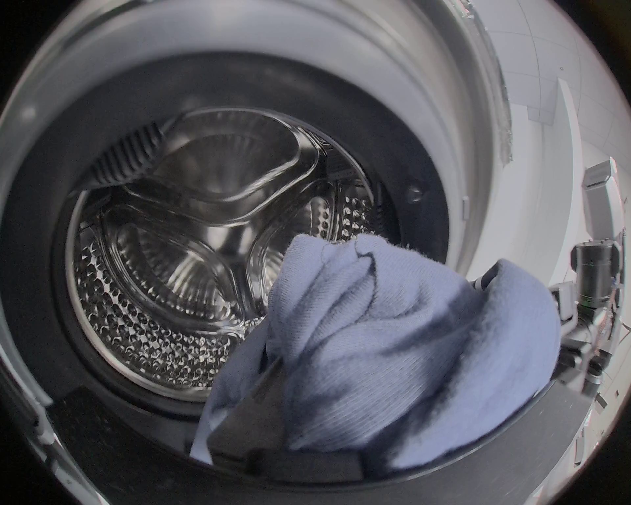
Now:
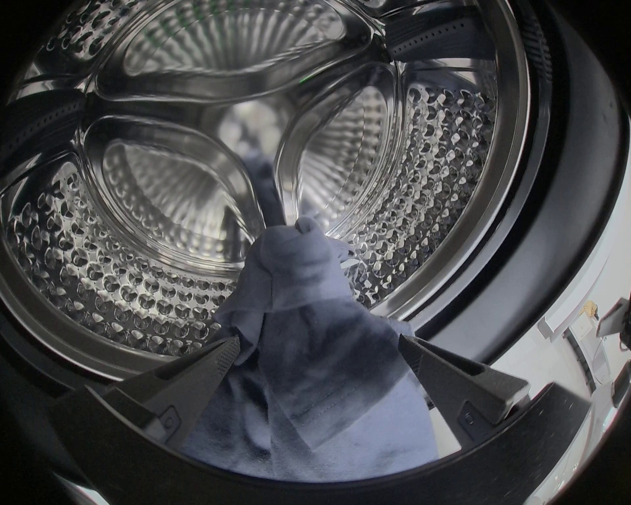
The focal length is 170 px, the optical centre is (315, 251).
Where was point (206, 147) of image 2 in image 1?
[202, 248]
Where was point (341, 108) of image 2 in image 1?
[292, 219]
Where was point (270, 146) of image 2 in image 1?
[243, 249]
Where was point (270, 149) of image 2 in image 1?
[243, 250]
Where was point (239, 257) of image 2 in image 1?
[216, 318]
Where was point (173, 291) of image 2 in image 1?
[166, 341]
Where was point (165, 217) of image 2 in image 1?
[164, 285]
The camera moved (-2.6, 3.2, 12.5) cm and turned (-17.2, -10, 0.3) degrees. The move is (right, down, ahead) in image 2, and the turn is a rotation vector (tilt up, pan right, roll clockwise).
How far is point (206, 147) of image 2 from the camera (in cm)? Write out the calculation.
Same point in image 1: (202, 248)
Lens distortion: too large to triangulate
Estimated depth ≈ 16.1 cm
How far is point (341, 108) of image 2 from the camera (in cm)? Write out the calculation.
Same point in image 1: (292, 219)
Lens distortion: too large to triangulate
Estimated depth ≈ 19.3 cm
